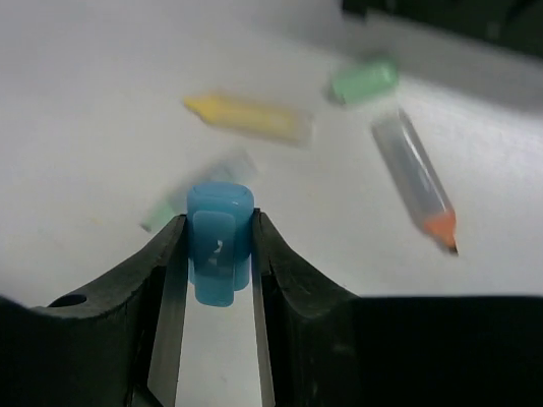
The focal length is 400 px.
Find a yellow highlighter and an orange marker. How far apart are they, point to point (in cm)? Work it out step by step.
Yellow highlighter: pixel (284, 123), depth ≈ 28.8 cm
Orange marker: pixel (426, 198), depth ≈ 27.0 cm
Difference in the image plane ≈ 10.8 cm
Depth difference = 28.8 - 27.0 = 1.8 cm
Distance = sqrt(difference in the image plane^2 + depth difference^2) = sqrt(10.8^2 + 1.8^2) = 10.9 cm
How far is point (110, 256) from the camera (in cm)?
32.3
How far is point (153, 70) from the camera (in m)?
0.319
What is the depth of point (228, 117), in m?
0.297
